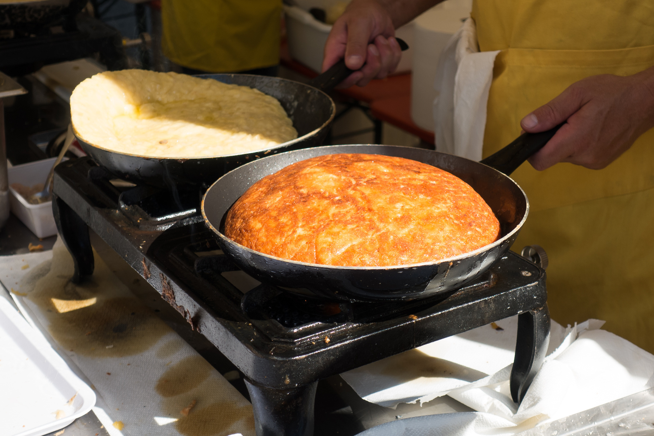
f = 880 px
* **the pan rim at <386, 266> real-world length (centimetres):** 27.2
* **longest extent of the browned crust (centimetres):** 25.0
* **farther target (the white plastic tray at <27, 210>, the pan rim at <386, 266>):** white plastic tray
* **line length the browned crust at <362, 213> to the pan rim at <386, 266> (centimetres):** 9.3
